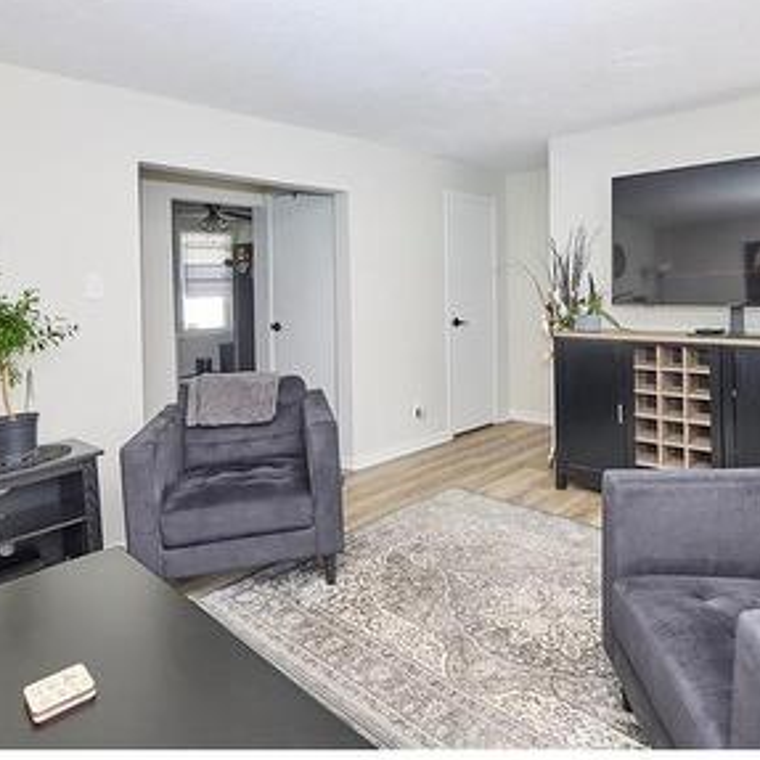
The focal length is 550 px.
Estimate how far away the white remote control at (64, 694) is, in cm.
104.2
